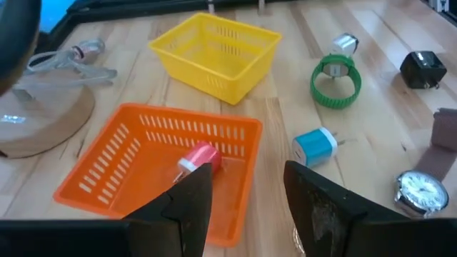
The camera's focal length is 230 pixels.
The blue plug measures 0.043m across.
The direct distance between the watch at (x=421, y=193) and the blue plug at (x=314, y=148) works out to 0.098m.
